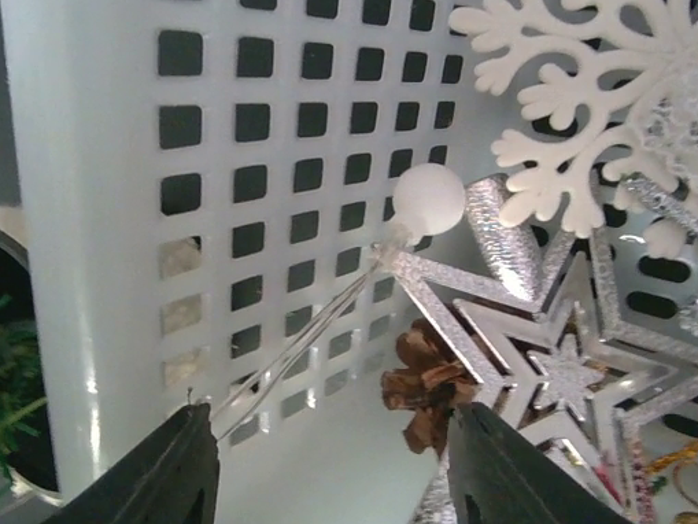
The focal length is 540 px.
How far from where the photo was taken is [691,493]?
0.125m

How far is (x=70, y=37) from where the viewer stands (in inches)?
2.85

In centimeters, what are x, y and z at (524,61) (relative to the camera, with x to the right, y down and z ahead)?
(3.7, -4.2, 11.3)

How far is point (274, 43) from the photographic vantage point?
0.096m

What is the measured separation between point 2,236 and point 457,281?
13.3cm

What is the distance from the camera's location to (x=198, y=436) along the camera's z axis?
3.30 inches

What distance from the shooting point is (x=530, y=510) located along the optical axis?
64 millimetres

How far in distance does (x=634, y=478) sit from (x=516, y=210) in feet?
0.207

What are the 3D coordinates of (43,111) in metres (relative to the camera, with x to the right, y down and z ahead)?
(-0.045, -0.022, 0.075)

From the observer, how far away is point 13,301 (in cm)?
16.8

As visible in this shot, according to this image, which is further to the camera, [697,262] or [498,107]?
[498,107]

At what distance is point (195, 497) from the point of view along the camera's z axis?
0.275 ft

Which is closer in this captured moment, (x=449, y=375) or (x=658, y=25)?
(x=658, y=25)

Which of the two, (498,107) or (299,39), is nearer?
(299,39)

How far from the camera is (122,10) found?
0.074 meters

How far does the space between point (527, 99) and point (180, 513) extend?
0.329 feet
